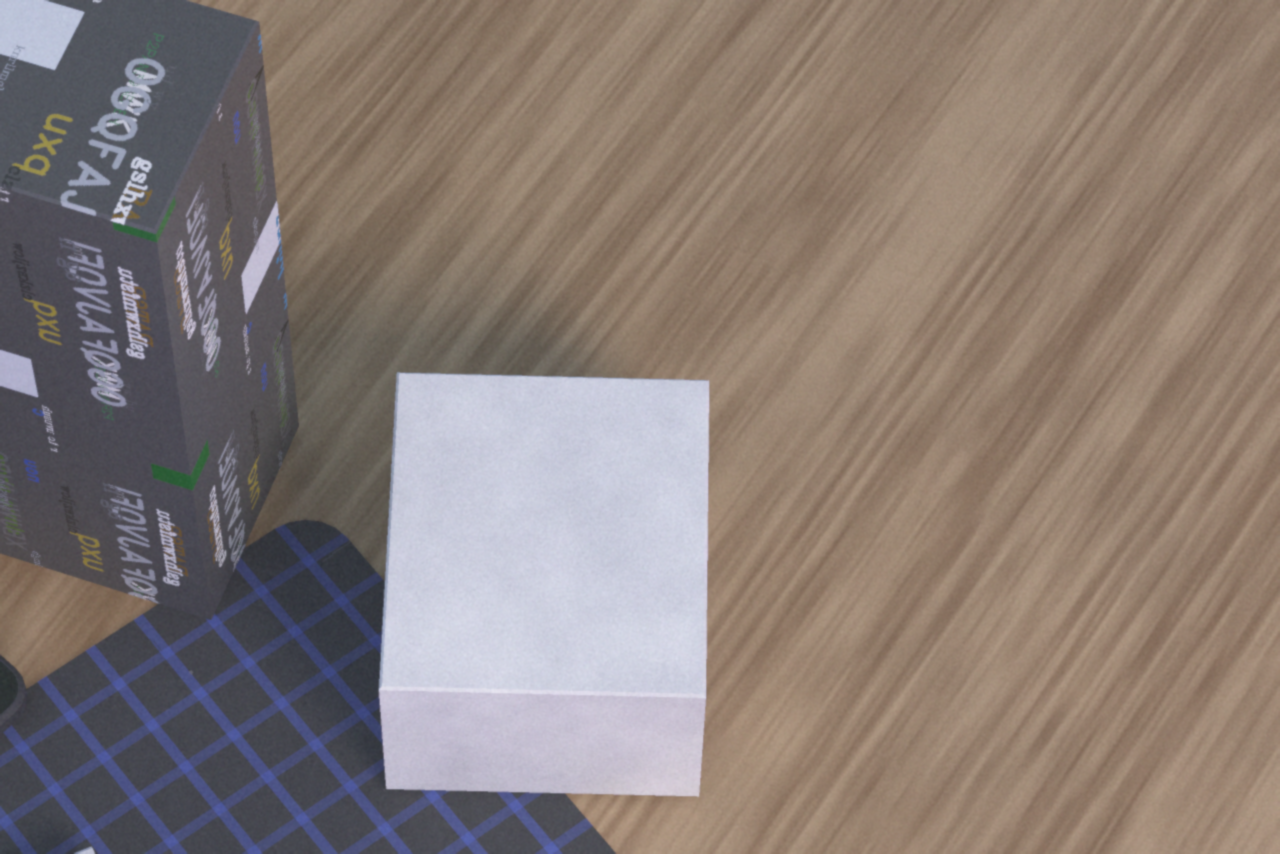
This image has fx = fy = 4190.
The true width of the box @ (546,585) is 0.091 m.
